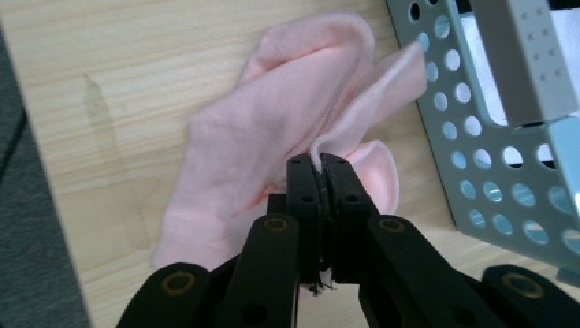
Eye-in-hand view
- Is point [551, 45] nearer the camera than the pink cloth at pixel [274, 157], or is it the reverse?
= point [551, 45]
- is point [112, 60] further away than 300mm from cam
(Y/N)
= N
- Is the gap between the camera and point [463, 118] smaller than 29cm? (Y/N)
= Y
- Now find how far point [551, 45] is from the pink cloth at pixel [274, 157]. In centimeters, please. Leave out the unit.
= 10.7
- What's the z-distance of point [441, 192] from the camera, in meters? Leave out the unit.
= 0.169
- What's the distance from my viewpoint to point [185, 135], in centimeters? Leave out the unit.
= 15.1
